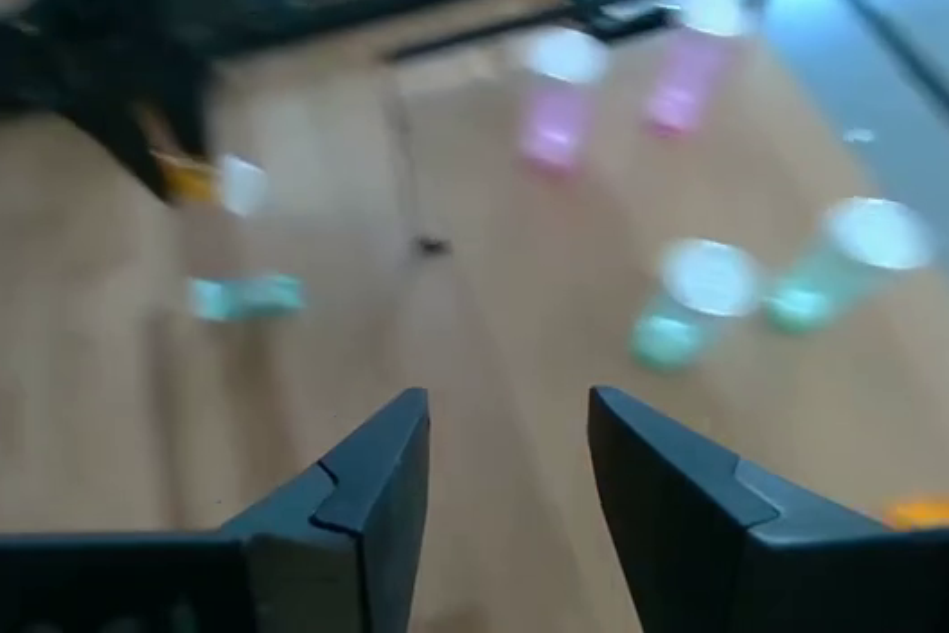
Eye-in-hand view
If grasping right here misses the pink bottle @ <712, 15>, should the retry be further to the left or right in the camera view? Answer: Right
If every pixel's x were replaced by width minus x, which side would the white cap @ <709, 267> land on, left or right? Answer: Left
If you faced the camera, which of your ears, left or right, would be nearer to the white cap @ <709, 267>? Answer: Left
